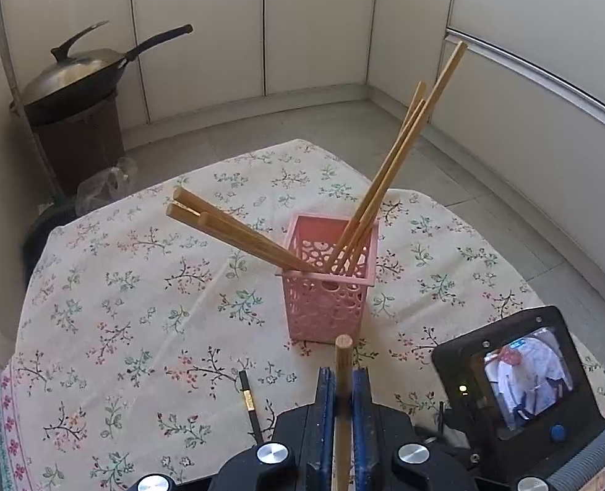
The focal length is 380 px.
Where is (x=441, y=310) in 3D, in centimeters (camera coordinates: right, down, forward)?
(14.8, 6.7, 38.2)

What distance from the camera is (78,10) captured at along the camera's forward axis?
2.591 feet

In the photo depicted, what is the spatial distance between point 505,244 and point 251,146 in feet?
2.62

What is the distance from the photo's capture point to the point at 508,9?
0.68 m

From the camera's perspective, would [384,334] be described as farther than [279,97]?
No

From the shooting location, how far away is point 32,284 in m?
0.45

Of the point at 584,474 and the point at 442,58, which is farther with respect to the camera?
the point at 442,58

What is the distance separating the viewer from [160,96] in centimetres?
110.6

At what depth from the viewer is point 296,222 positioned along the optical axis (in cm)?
33.8

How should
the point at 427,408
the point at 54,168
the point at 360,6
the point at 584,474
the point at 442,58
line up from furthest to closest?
the point at 360,6, the point at 442,58, the point at 54,168, the point at 427,408, the point at 584,474

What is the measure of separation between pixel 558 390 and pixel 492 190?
956 mm

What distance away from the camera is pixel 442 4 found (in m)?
0.87

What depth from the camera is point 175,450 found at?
0.28 m

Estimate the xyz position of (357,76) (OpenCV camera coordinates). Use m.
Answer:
(0.193, -0.652, 1.350)

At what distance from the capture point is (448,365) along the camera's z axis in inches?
6.77

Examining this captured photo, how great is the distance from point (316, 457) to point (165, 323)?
0.33 metres

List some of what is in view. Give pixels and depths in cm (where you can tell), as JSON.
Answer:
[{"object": "stand", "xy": [84, 144], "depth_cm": 83.7}, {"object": "wooden chopstick", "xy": [343, 377]}, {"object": "floral tablecloth", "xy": [130, 315], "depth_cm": 38.1}, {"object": "pink basket", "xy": [331, 294], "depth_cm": 30.1}]

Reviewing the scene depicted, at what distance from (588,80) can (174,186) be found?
804 millimetres
